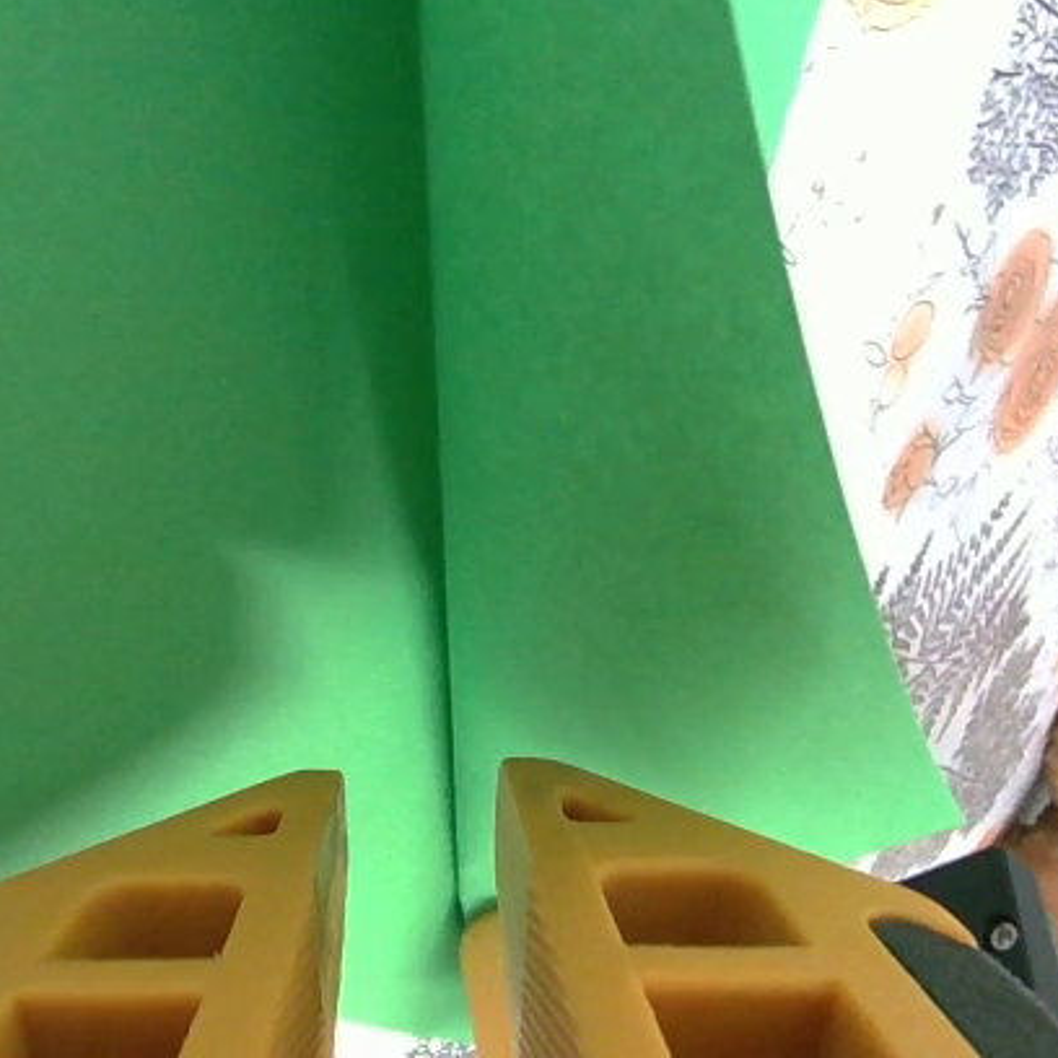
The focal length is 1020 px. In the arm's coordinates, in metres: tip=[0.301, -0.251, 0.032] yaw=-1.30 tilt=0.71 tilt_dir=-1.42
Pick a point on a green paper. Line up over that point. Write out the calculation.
Green paper: pixel (167, 281)
Where the gripper would land: (285, 689)
Offset right in the picture ≈ -0.007 m
Offset up in the picture ≈ 0.047 m
Picture right, in the arm's axes = (cos(yaw), sin(yaw)) = (cos(-1.30), sin(-1.30)) = (0.267, -0.964)
Picture up, in the arm's axes = (-sin(yaw), cos(yaw)) = (0.964, 0.267)
Move = offset right × picture right + offset up × picture up = -0.007 × (0.267, -0.964) + 0.047 × (0.964, 0.267) = (0.043, 0.019) m
Goal = tip + move = (0.301, -0.251) + (0.043, 0.019) = (0.344, -0.232) m
Length of the move = √(0.043² + 0.019²) = 0.047 m
Lined up already (within 0.02 m)? 0.047 ≥ 0.02, so no
